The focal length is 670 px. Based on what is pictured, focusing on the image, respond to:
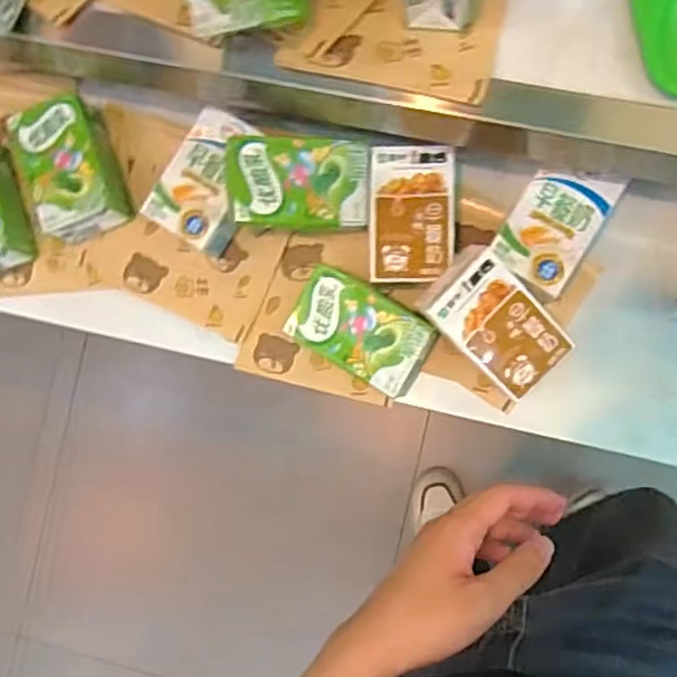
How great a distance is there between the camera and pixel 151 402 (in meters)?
1.51

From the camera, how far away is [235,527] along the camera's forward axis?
5.029ft

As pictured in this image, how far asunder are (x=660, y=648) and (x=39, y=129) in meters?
0.70

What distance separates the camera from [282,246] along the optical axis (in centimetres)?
59.2

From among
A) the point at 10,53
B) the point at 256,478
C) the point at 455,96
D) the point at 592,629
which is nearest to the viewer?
the point at 455,96

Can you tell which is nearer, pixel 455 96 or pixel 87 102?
pixel 455 96

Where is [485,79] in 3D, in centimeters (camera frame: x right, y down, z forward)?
(9.7, -16.7, 44.6)

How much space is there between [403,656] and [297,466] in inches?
44.87

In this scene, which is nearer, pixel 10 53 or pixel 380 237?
pixel 380 237

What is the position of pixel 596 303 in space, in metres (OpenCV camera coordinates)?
(0.210, -0.027, 0.536)

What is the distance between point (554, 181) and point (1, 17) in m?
0.41

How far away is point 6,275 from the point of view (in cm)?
63.9

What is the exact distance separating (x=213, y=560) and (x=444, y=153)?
4.172 feet

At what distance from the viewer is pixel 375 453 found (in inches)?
54.76

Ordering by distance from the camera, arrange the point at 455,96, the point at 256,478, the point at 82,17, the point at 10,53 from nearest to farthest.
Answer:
the point at 455,96, the point at 82,17, the point at 10,53, the point at 256,478

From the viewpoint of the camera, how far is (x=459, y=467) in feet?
4.46

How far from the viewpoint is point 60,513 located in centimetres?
154.8

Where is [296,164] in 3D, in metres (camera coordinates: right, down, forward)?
(-0.030, -0.131, 0.526)

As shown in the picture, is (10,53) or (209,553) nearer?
(10,53)

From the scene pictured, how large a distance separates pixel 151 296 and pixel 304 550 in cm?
103.3

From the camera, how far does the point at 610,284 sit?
0.54 m

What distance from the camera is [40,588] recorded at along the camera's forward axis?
5.040 feet

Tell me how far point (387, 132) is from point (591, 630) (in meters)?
0.47
